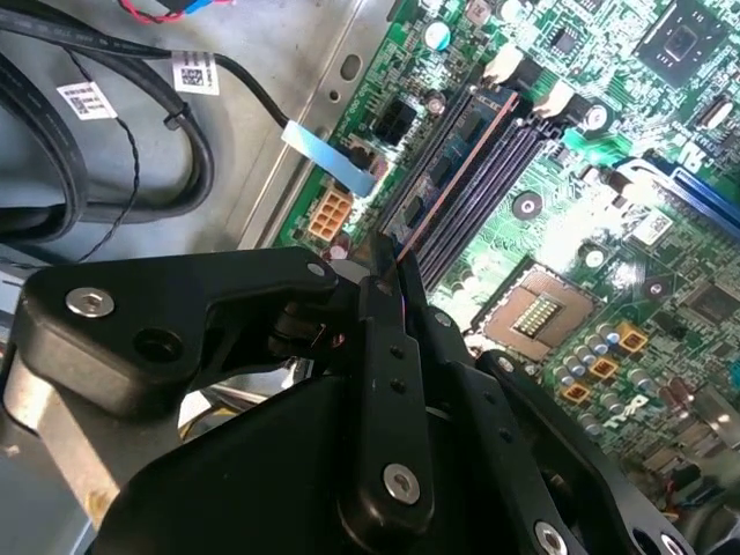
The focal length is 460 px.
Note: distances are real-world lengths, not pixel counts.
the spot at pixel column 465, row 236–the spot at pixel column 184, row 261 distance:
12 cm.
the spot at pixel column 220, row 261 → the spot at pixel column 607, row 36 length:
15 cm.
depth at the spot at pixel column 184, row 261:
9 cm.
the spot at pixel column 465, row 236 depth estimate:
18 cm.
